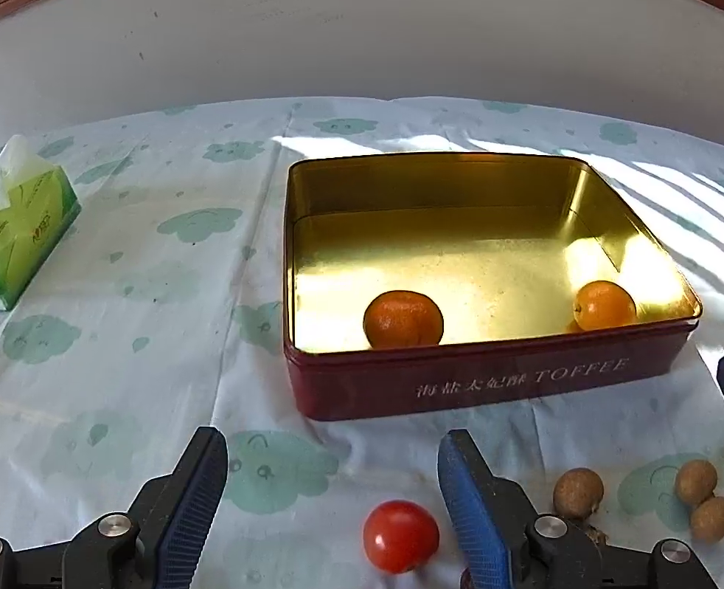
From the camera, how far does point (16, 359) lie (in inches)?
9.53

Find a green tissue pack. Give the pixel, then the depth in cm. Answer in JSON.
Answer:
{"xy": [8, 239], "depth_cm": 27.1}

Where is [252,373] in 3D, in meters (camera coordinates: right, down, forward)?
(-0.059, 0.043, 0.239)

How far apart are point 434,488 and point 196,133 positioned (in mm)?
448

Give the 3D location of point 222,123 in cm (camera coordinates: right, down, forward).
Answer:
(-15.9, -20.1, 48.5)

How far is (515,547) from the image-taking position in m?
0.07

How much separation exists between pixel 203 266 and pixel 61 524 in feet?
0.64

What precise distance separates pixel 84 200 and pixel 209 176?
0.436 feet

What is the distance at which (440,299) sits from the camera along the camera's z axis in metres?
0.28

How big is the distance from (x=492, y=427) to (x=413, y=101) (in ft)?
1.38

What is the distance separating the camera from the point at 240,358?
0.25 m

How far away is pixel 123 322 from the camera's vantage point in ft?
0.88

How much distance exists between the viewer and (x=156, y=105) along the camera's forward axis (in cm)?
64.7

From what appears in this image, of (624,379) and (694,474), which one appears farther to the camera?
(624,379)

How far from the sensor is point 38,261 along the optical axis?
0.994ft

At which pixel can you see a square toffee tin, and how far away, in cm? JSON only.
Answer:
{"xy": [484, 387], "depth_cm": 21.4}

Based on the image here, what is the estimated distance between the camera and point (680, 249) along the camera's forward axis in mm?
329

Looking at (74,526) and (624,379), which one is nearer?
(74,526)

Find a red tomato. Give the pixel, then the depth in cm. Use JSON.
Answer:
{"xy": [399, 536], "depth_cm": 15.6}

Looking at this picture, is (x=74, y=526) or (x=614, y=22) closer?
(x=74, y=526)
